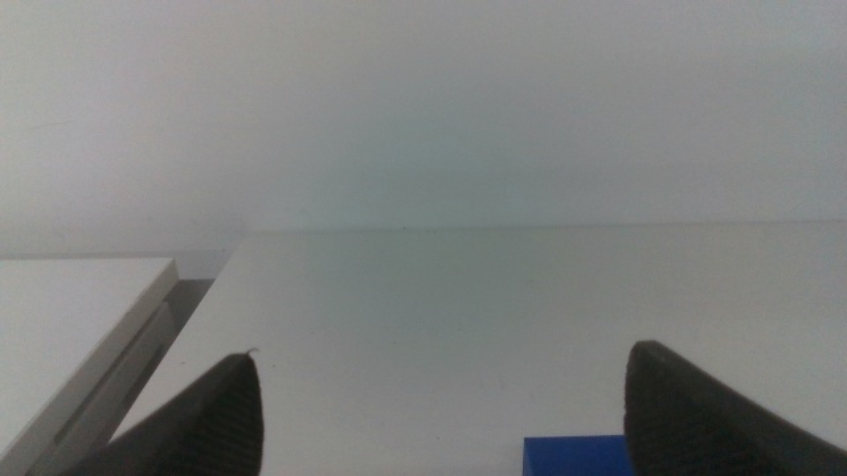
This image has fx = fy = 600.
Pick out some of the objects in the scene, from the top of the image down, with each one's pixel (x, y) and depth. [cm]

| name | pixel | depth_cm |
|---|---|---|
| white table | [74, 335] | 48.5 |
| white table | [406, 352] | 45.7 |

